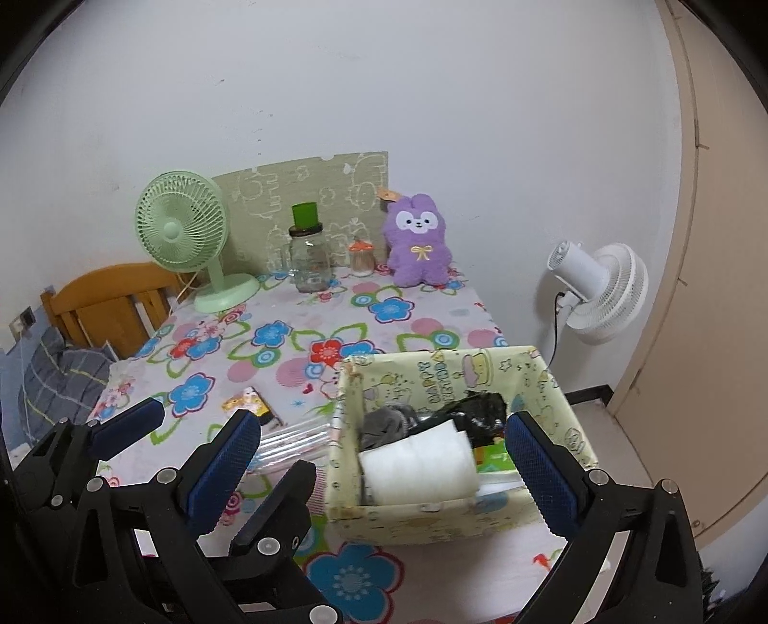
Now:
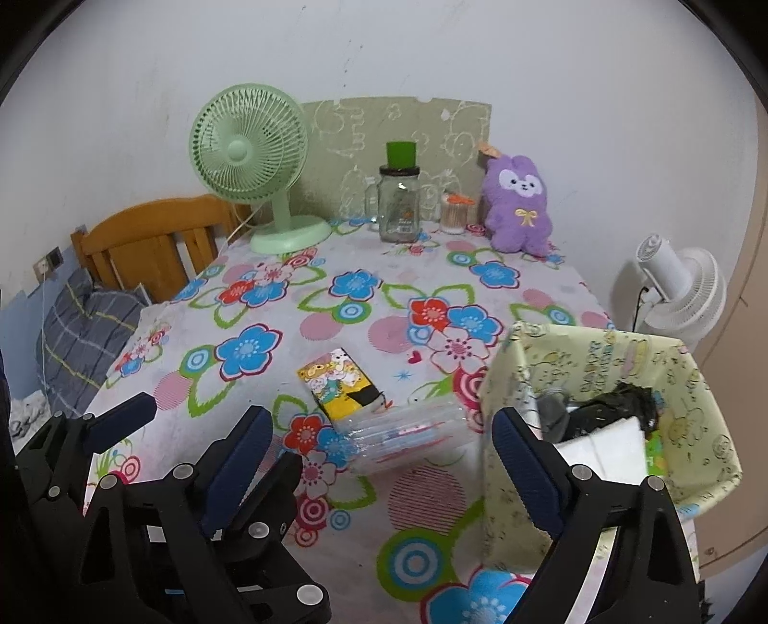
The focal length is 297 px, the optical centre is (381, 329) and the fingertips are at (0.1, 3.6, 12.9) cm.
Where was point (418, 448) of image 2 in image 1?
[299, 454]
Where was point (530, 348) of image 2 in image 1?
[361, 374]
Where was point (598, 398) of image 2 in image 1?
[451, 406]
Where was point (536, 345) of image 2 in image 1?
[368, 371]
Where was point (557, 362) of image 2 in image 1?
[394, 382]
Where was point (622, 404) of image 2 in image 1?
[461, 410]
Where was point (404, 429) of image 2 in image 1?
[289, 441]
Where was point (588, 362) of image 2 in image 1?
[424, 378]
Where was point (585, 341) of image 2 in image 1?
[412, 363]
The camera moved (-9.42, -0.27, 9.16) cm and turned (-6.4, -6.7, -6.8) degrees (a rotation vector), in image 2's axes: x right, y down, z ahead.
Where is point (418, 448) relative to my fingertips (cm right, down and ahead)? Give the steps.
Match in image 1: (299, 454)
Lens distortion: too large to triangulate
Depth by eye ≈ 21.3 cm
Right of the camera ≈ 2.8 cm
Down from the camera ≈ 9.1 cm
Offset = (right, down, depth) - fingertips = (2.8, 9.1, 21.3) - (0.1, 3.6, 12.9) = (2.7, 5.5, 8.4) cm
Would closing now pinch that exact spot? no
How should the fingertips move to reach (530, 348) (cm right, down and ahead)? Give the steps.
Match in image 1: (361, 374)
Lens distortion: too large to triangulate
Depth by eye ≈ 19.6 cm
Right of the camera ≈ 10.8 cm
Down from the camera ≈ 1.4 cm
Offset = (right, down, depth) - fingertips = (10.8, 1.4, 19.6) - (0.1, 3.6, 12.9) = (10.7, -2.2, 6.7) cm
Would closing now pinch that exact spot? no
